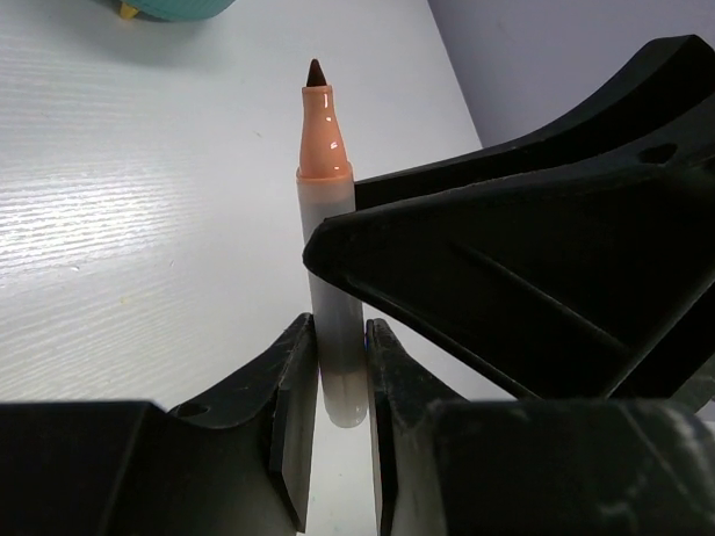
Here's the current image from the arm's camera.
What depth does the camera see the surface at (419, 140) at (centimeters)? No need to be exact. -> 54
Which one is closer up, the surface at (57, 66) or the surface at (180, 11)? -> surface at (57, 66)
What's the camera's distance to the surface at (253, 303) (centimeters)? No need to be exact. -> 30
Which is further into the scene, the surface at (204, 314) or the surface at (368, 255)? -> surface at (204, 314)
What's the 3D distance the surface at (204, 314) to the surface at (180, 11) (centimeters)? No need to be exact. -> 19
